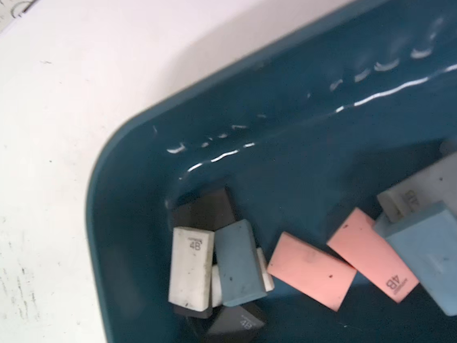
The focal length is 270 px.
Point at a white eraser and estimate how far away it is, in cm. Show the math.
Pixel: (192, 241)
Endpoints: (170, 267), (211, 270)
Size in the image = √((211 − 170)² + (270 − 267)²) = 41 px
Physical size ≈ 2.6 cm
Depth = focal length × physical size / size in the image = 270 × 2.6 / 41 = 17.1 cm
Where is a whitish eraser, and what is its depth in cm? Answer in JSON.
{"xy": [450, 181], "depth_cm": 12.6}
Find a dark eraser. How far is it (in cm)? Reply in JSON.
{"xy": [208, 213], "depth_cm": 18.0}
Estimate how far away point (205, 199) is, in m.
0.180
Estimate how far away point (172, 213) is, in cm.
19.2
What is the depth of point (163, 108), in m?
0.130
